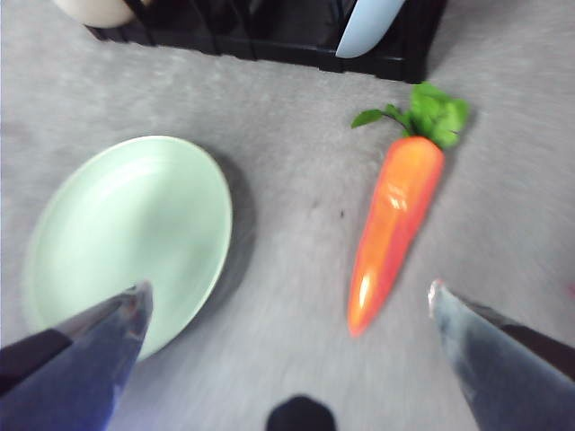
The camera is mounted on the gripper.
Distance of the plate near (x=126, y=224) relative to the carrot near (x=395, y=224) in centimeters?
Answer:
Approximately 24.6cm
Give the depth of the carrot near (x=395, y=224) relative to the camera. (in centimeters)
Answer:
Approximately 27.2cm
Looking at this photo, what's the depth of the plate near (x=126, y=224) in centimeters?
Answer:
Approximately 37.6cm
